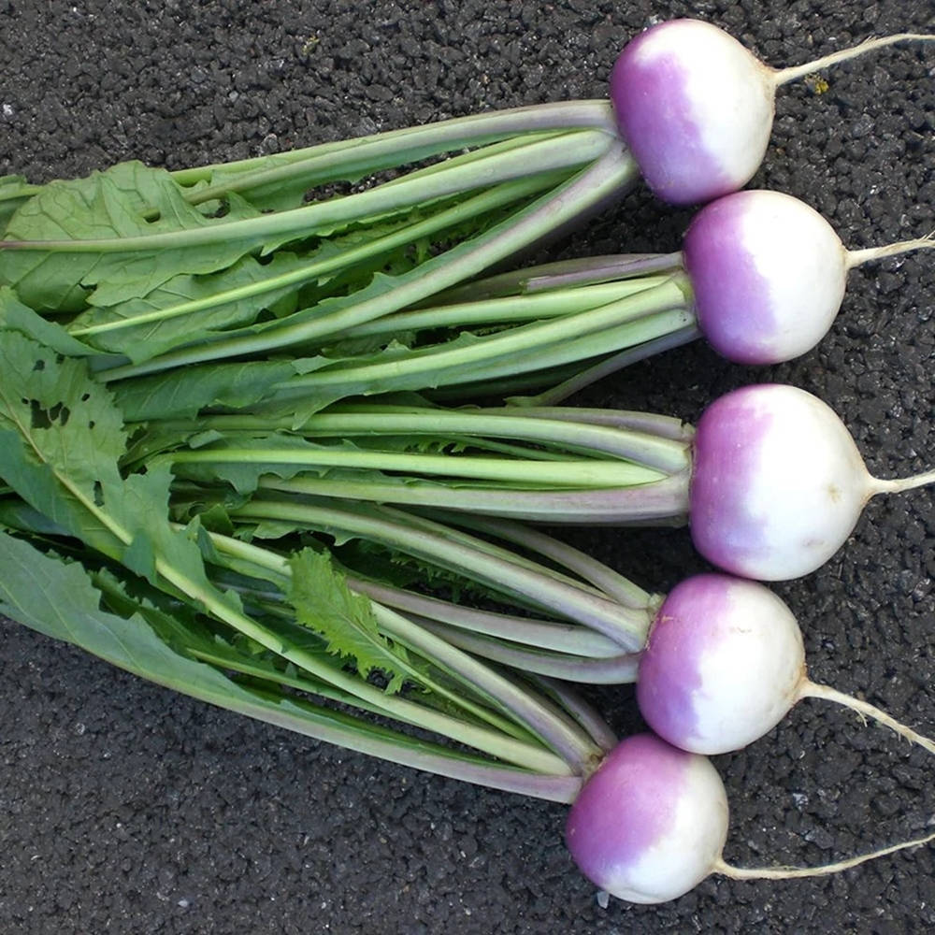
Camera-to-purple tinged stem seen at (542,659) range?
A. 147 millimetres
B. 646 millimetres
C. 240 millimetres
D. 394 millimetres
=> B
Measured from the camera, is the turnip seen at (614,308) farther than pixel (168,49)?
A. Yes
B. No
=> B
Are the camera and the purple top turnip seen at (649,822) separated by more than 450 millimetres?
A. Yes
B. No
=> A
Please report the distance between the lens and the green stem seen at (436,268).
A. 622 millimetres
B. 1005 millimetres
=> A
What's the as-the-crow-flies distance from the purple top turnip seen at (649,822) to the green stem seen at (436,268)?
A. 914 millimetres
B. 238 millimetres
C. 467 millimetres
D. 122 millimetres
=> B
